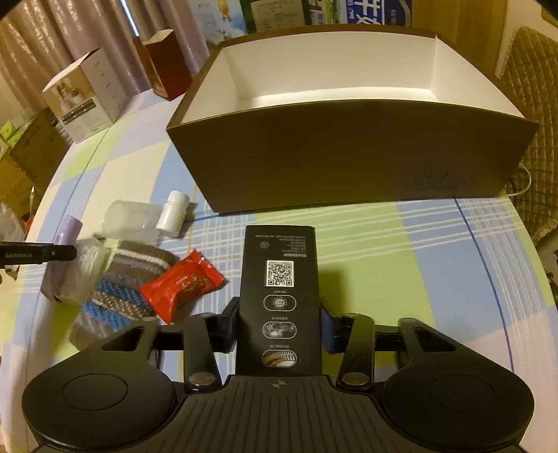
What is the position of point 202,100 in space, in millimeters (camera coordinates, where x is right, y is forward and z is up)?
(-81, 242, 150)

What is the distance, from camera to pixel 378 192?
24.5 centimetres

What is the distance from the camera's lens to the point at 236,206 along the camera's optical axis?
10.51 inches

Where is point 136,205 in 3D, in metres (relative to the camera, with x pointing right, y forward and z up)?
(-0.170, 0.281, 0.044)

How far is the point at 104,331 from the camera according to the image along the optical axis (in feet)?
0.663

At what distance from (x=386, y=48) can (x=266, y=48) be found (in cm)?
18.5

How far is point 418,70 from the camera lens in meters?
0.317

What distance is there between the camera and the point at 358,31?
10.94 inches

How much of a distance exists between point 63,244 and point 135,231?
0.340 ft

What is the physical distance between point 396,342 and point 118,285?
26.2 centimetres

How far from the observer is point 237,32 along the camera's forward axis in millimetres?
338

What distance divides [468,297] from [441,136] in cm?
14.6

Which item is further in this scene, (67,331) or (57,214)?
(57,214)

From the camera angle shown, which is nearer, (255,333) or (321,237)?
(255,333)

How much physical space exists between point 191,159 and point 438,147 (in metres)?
0.215

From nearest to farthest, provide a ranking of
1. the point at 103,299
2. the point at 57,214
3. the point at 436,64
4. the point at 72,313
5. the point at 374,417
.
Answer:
the point at 374,417 → the point at 103,299 → the point at 72,313 → the point at 436,64 → the point at 57,214

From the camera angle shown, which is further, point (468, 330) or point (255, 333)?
point (468, 330)

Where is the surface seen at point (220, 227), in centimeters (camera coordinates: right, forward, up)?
(-6.2, 27.7, 1.5)

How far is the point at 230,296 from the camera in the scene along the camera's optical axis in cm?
23.5

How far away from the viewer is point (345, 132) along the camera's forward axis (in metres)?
0.182

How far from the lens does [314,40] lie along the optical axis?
0.983ft

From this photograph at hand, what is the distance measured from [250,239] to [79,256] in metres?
0.270

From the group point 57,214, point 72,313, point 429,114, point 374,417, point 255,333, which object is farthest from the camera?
point 57,214
